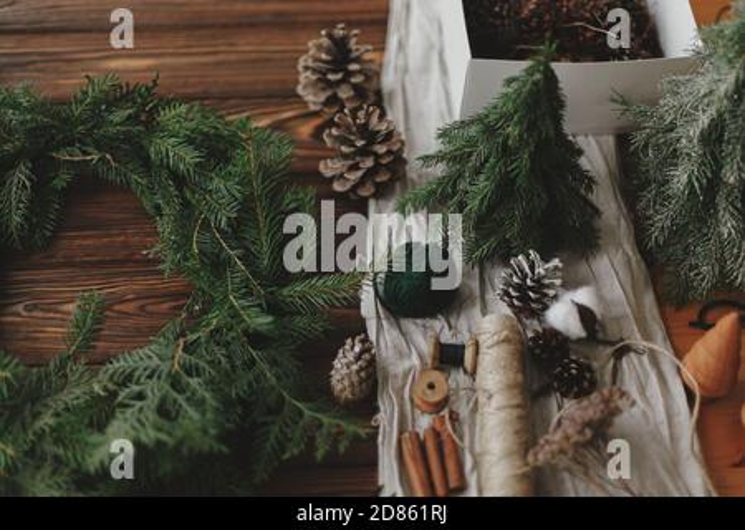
Hey, how wide's the cinnamon stick near x=451, y=456? -> roughly 12 millimetres
Hey, how wide's the pine cone near x=363, y=151? -> roughly 72 millimetres
Hey, how wide's the spool of twine near x=502, y=409? -> roughly 39 millimetres
